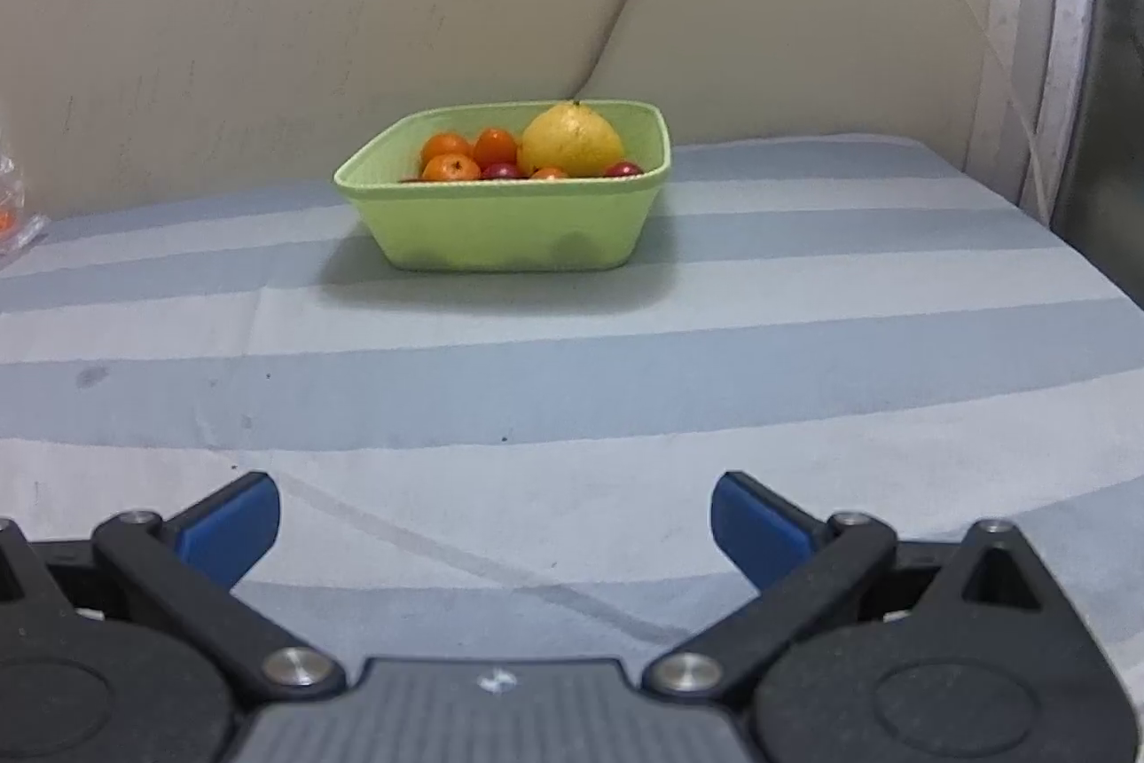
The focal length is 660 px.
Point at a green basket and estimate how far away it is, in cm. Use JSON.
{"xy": [485, 225], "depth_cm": 32.7}
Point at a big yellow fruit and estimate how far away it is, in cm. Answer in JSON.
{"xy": [574, 137], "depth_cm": 38.2}
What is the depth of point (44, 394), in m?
0.299
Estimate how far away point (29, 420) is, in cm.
28.1
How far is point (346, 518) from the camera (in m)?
0.222
